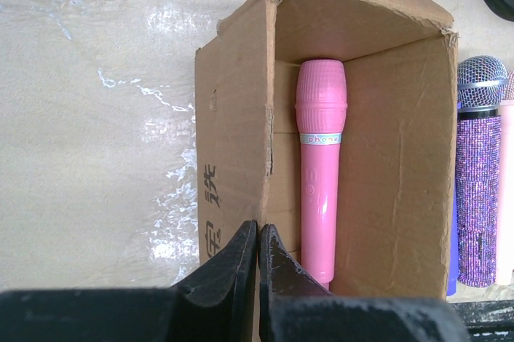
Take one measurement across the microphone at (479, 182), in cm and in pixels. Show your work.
Real span ≈ 23.1 cm
Opposite edges: (476, 286), (483, 56)
Span in the image = sqrt((483 - 476)^2 + (286 - 56)^2) = 230 px
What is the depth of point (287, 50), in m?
0.25
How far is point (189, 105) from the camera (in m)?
0.29
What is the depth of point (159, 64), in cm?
27.9
